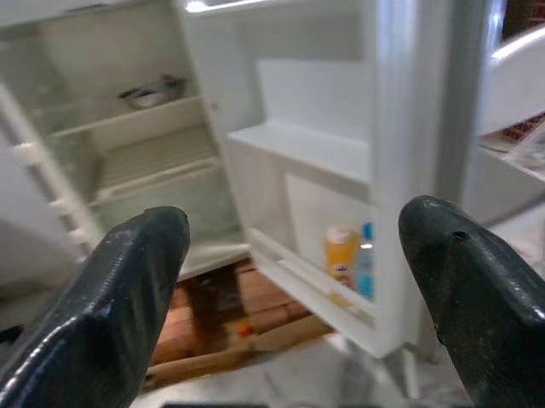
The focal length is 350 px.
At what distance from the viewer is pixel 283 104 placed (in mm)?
544

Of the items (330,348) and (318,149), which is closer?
(318,149)

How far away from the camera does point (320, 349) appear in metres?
0.927

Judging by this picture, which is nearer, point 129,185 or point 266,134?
point 266,134

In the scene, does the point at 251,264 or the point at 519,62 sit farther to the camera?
the point at 251,264

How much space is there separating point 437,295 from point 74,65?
1.054 metres

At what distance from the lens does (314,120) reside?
49.8 cm

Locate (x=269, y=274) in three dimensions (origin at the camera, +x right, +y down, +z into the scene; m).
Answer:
(-0.010, 0.151, 0.747)

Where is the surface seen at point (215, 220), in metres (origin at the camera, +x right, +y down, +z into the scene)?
(-0.159, 0.044, 0.942)

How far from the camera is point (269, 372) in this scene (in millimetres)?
903

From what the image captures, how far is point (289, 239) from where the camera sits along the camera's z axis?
768 millimetres

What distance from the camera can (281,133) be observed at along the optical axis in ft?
1.771

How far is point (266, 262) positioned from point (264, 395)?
375 millimetres

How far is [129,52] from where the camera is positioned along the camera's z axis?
91.5cm

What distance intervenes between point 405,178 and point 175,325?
75.5 centimetres

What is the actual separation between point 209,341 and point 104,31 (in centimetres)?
87.3

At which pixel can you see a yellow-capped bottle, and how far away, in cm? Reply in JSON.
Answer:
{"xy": [342, 254], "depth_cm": 58.0}

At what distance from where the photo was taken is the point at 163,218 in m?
0.087
